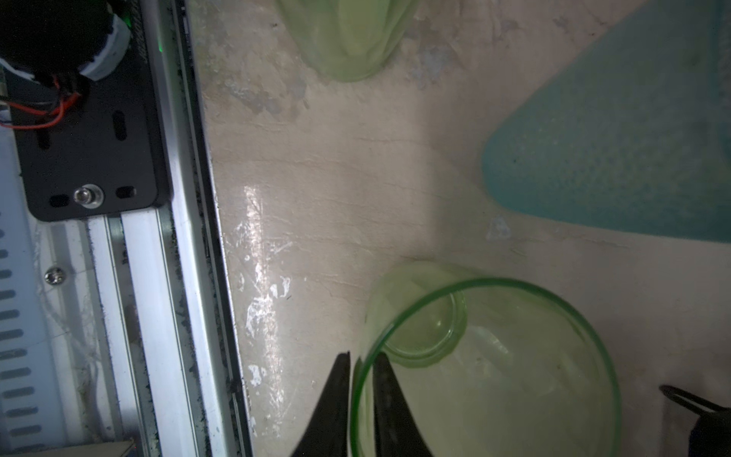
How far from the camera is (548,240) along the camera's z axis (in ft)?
0.575

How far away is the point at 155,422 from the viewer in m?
0.162

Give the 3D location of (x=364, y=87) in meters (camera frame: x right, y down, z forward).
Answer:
(0.002, -0.082, 0.163)

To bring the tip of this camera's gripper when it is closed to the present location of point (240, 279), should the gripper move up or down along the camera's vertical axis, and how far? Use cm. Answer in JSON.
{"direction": "up", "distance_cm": 1.9}

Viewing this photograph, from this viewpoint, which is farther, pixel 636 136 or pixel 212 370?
pixel 212 370

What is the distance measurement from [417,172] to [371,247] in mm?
55

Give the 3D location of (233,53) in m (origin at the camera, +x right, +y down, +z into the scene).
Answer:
(-0.078, -0.099, 0.157)

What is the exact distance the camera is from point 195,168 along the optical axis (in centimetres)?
16.2

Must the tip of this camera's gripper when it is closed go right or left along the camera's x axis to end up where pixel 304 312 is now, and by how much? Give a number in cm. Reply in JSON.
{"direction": "left", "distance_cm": 3.7}

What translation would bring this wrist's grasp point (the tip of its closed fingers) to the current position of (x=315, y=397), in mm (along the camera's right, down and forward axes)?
(-31, 54, 73)

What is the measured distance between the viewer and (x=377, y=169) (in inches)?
6.52

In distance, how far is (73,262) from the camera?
152mm

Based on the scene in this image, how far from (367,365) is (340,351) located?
9.6 centimetres

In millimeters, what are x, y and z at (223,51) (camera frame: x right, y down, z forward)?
(-84, -100, 157)

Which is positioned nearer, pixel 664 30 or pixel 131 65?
pixel 664 30

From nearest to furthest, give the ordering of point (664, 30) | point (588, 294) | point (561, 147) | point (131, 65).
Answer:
1. point (664, 30)
2. point (561, 147)
3. point (131, 65)
4. point (588, 294)

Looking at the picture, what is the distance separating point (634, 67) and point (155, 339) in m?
0.249

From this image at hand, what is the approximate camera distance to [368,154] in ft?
0.541

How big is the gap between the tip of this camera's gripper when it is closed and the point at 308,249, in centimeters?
8.5

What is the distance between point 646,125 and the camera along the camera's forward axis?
0.069 metres

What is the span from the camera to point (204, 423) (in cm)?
16.5

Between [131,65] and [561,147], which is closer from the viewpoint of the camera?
[561,147]

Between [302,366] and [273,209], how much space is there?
0.316 ft

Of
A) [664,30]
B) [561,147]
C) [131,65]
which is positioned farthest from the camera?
[131,65]

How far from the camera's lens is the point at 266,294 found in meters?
0.164

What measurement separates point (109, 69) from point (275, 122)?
3.59 inches

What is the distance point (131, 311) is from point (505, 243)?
0.244 m
